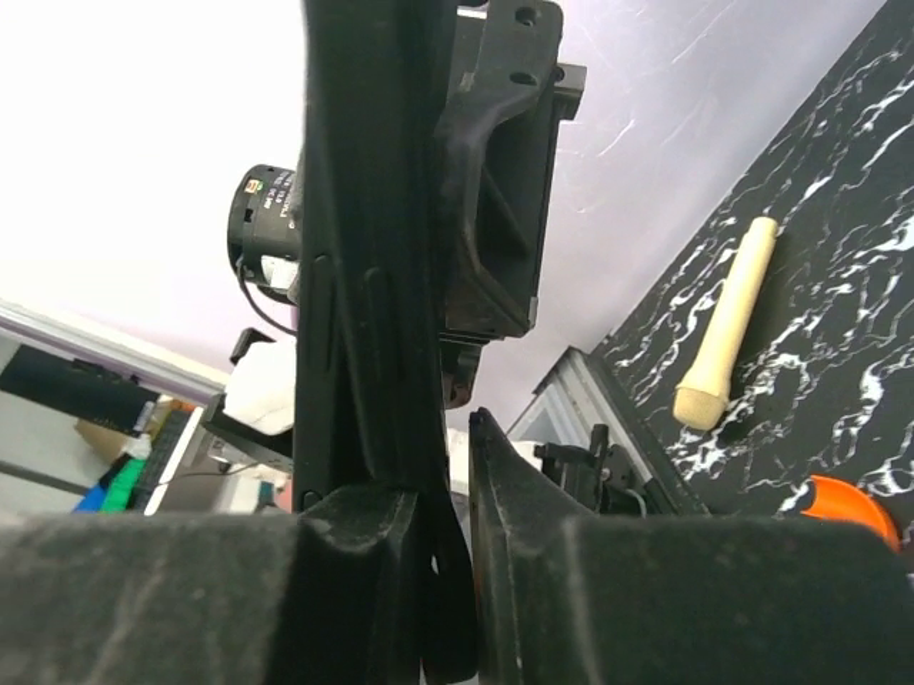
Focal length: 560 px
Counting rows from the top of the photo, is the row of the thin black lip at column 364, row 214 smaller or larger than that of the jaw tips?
smaller
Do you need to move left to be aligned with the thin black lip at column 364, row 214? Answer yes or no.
yes
